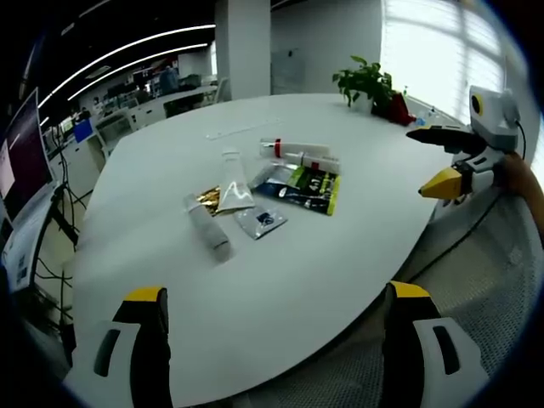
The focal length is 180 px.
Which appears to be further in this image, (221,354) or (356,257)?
(356,257)

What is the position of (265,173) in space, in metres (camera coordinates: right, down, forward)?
(-0.021, -0.063, 0.367)

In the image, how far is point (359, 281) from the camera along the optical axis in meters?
0.201

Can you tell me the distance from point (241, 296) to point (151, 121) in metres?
2.367

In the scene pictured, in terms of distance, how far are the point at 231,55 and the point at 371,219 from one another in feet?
9.616

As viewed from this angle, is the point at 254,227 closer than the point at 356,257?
No

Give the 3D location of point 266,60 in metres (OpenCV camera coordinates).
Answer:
(-0.156, -2.382, 2.295)

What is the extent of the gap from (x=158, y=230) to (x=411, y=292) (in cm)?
33.7

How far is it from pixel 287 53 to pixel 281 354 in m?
3.786

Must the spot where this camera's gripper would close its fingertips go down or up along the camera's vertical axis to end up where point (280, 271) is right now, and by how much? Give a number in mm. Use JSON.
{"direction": "down", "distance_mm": 34}

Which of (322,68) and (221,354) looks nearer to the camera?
(221,354)

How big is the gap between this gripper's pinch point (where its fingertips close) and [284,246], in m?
0.121

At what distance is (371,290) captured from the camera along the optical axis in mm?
190

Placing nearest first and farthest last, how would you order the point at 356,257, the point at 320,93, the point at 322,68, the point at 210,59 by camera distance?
the point at 356,257 < the point at 322,68 < the point at 320,93 < the point at 210,59

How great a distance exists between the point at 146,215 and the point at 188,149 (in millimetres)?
272

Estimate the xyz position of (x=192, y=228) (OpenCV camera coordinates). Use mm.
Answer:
(-133, 38, 266)

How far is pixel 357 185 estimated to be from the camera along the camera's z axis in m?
0.347

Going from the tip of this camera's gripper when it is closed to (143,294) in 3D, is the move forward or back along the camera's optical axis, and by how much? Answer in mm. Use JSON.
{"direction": "back", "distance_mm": 52}

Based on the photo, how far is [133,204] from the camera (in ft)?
1.001

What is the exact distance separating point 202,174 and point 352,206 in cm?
31.6

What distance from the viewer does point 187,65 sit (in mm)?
3307

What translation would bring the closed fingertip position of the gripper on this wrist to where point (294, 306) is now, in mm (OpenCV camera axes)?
(24, 67, 59)

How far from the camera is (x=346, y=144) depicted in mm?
495

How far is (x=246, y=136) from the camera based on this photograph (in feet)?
1.721

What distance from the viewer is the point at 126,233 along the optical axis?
249 mm

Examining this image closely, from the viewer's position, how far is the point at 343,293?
0.191m

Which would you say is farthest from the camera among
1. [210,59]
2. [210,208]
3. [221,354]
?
[210,59]
